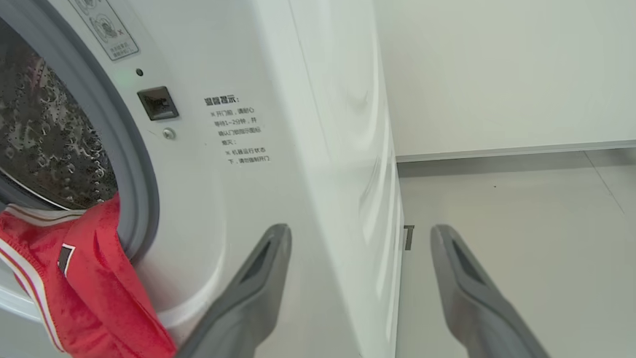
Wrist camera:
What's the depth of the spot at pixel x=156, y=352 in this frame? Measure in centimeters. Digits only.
36.8

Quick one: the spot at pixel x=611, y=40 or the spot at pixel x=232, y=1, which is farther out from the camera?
spot at pixel x=611, y=40

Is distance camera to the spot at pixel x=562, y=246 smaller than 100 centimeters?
Yep.

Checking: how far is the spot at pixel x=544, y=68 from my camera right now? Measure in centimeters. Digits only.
77.3

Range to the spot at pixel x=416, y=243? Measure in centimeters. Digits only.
79.1

